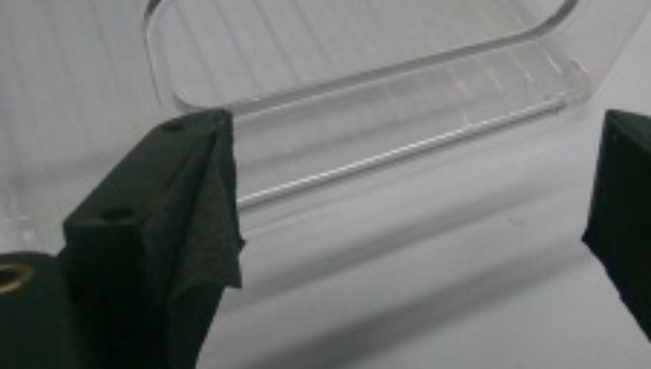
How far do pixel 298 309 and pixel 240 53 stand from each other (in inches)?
2.88

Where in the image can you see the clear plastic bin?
(381, 10)

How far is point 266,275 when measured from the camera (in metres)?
0.138

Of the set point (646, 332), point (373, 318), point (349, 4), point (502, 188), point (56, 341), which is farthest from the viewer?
point (349, 4)

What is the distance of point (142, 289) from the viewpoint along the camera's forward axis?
2.97 inches

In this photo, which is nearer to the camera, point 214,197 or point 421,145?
point 214,197

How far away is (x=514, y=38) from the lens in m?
0.180

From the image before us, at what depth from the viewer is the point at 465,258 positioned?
144mm

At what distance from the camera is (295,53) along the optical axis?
17.2cm

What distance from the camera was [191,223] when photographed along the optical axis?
3.47 inches

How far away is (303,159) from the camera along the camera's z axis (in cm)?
15.4

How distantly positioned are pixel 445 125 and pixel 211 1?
0.244 ft

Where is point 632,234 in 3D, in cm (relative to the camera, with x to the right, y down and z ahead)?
(4.6, 0.8, 9.0)

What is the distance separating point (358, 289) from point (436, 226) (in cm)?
2.5

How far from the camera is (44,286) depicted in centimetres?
7.2

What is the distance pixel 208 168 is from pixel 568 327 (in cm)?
9.2

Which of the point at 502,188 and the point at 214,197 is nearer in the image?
the point at 214,197

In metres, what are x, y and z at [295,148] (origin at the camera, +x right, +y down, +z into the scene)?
(-0.007, -0.009, 0.155)
